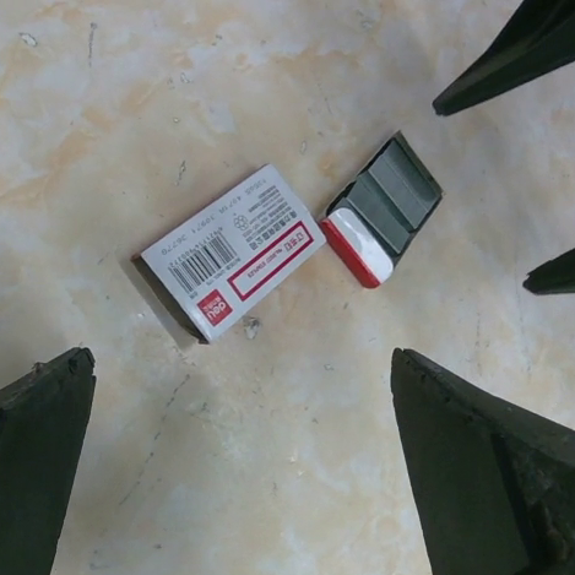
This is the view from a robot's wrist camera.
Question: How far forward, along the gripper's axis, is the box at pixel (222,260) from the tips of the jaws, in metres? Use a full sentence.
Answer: To be level with the box at pixel (222,260), the gripper must still advance 0.050 metres.

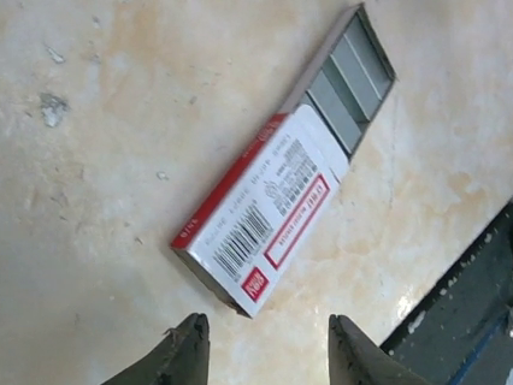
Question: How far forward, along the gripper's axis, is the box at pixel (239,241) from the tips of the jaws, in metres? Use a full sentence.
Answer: To be level with the box at pixel (239,241), the gripper must still advance 0.040 metres.

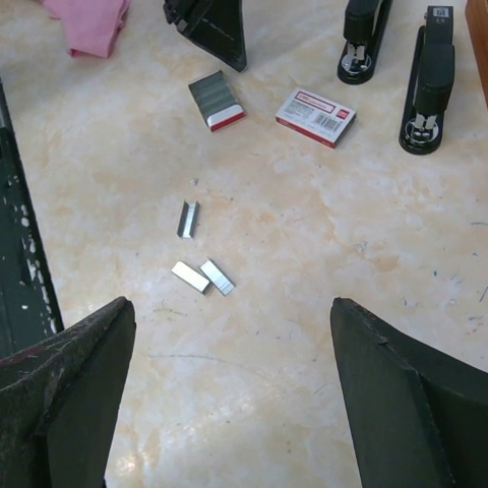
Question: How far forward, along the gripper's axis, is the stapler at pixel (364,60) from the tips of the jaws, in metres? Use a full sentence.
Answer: To be level with the stapler at pixel (364,60), the gripper must still advance 0.341 metres.

